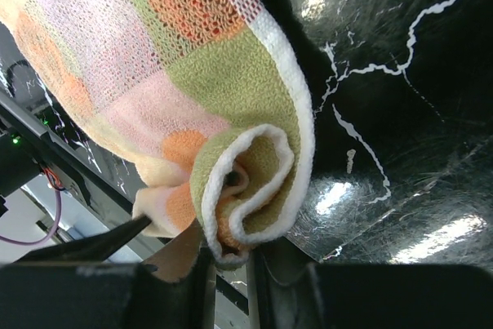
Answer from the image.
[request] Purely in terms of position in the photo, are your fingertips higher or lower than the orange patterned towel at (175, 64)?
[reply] lower
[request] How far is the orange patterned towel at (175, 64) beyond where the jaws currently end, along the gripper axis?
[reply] approximately 0.014 m
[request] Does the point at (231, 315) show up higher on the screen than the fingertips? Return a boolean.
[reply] false
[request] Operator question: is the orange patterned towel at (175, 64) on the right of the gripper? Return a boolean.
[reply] false
